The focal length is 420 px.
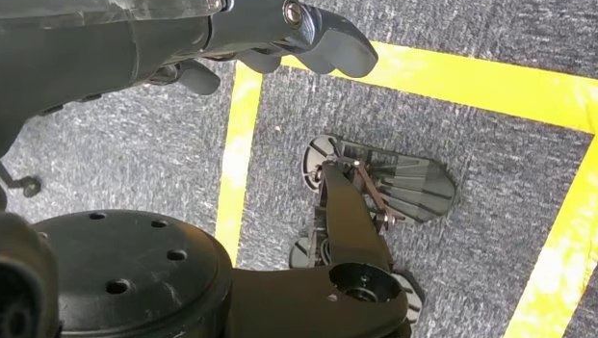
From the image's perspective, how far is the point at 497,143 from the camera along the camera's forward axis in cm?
52.6

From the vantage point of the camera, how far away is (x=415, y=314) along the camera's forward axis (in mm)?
606

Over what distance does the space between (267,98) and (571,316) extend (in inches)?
19.89

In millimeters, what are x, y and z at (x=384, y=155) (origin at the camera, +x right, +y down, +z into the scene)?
(116, -18, 584)

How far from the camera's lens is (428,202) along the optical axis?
0.56 metres

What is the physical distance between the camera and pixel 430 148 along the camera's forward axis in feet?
1.84

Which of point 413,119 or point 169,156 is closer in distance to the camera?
point 413,119

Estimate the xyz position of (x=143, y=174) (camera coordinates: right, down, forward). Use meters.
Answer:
(-0.326, 0.012, 0.849)

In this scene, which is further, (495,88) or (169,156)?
(169,156)

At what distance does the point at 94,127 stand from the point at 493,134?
2.600ft

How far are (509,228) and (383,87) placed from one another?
0.792ft

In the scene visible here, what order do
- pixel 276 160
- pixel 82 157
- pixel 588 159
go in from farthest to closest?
pixel 82 157 → pixel 276 160 → pixel 588 159

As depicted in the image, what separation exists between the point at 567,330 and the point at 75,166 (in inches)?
38.96

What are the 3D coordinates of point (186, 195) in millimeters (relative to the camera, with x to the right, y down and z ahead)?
(-222, 53, 801)

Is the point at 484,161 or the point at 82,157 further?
the point at 82,157

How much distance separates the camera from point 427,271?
0.59m

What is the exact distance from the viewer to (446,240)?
1.876ft

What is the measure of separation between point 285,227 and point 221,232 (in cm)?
14.3

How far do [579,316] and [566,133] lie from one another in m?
0.22

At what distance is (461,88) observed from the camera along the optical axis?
1.752ft

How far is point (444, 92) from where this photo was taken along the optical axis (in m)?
0.54

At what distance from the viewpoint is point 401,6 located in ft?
1.82

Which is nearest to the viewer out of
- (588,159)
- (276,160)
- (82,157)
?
(588,159)
